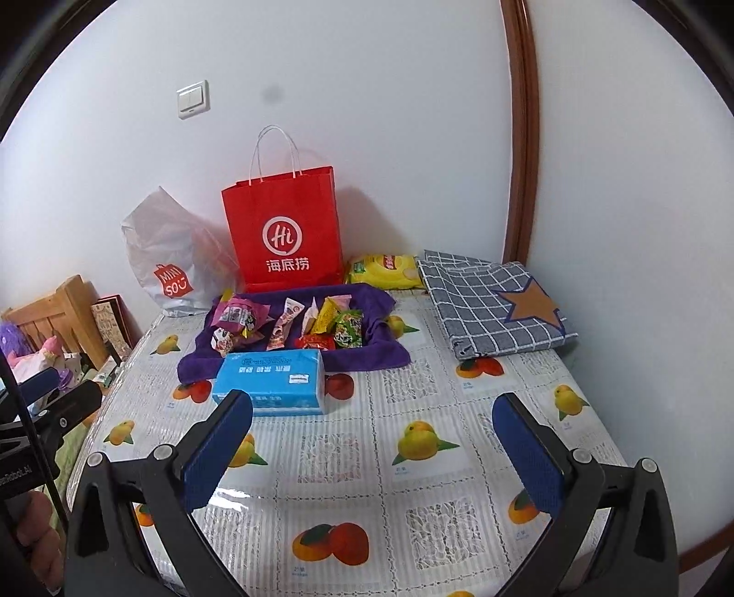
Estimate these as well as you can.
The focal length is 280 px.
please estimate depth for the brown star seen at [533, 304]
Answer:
52.7 centimeters
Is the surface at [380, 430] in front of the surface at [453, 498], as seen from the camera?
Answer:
no
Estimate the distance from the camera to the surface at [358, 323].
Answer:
48.1 centimeters
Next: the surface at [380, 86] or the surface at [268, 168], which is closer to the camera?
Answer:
the surface at [380, 86]
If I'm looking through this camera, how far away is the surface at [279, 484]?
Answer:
28.2 centimeters
